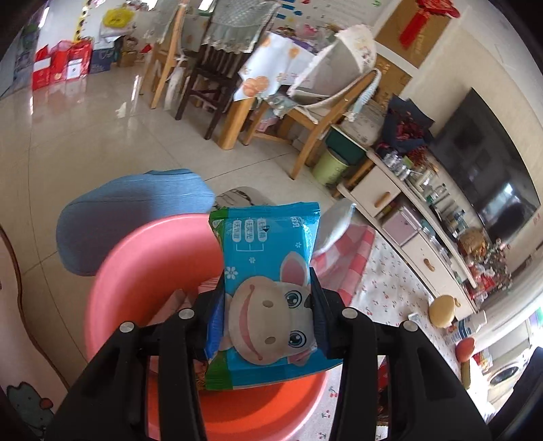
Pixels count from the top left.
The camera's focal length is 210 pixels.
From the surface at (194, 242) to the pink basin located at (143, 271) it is 64 millimeters.
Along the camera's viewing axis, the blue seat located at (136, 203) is 224 millimeters out.
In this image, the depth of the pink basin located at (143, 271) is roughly 177 millimeters.
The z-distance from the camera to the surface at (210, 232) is 212 millimeters.
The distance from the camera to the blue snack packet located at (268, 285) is 99 millimeters.
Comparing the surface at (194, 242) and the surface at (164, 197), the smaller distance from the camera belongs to the surface at (194, 242).
